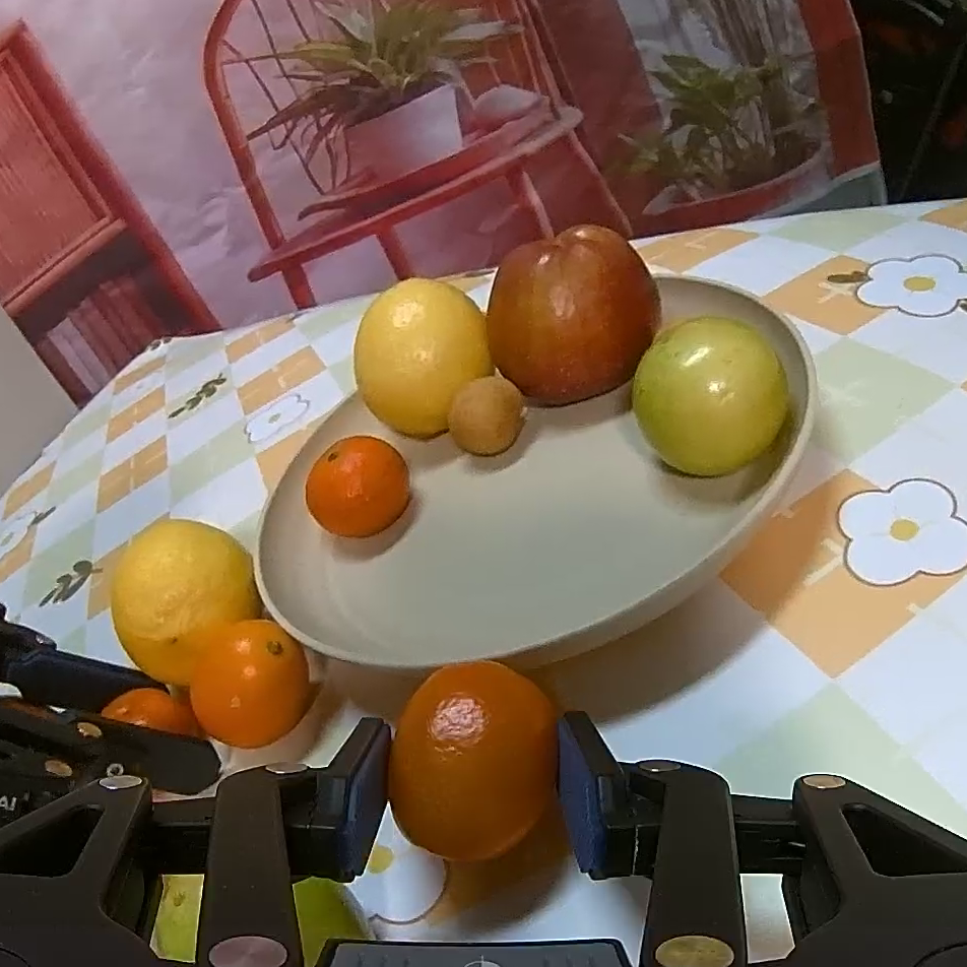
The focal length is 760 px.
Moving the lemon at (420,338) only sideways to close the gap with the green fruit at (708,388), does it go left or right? right
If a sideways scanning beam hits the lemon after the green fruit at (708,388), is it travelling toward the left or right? left
